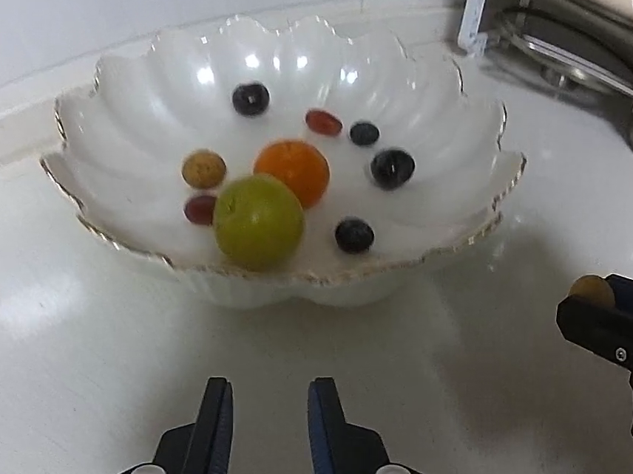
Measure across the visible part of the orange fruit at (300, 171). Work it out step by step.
True size ≈ 4.3 cm
Edges: (266, 146), (325, 189)
Size in pixels = sqrt((325 - 266)^2 + (189 - 146)^2) = 73 px
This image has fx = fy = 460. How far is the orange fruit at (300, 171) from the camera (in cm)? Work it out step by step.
Distance from the camera = focal length * true size / size in pixels = 460 * 4.3 / 73 = 27.1 cm
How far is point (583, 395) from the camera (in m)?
0.204
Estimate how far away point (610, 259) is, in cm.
26.8
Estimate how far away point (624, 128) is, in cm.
40.2
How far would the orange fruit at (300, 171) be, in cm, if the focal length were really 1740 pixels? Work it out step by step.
Distance from the camera = focal length * true size / size in pixels = 1740 * 4.3 / 73 = 102.5 cm
